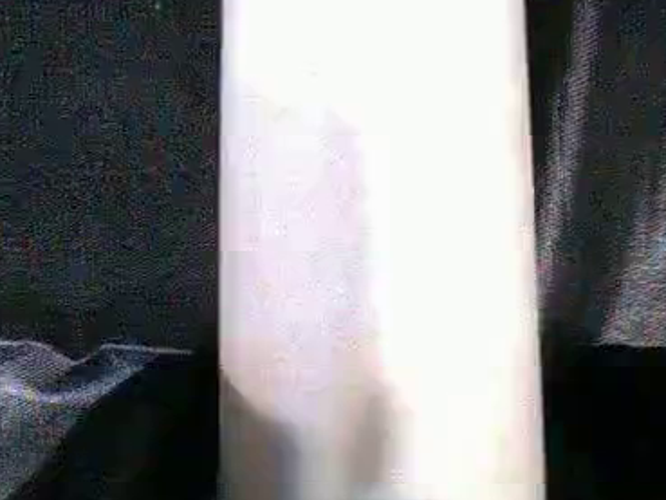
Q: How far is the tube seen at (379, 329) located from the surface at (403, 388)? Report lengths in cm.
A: Around 0.7 centimetres.
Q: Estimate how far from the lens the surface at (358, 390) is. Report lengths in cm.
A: Approximately 7.7 centimetres.
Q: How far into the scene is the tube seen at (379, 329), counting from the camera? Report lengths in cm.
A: Its depth is about 7.9 centimetres.
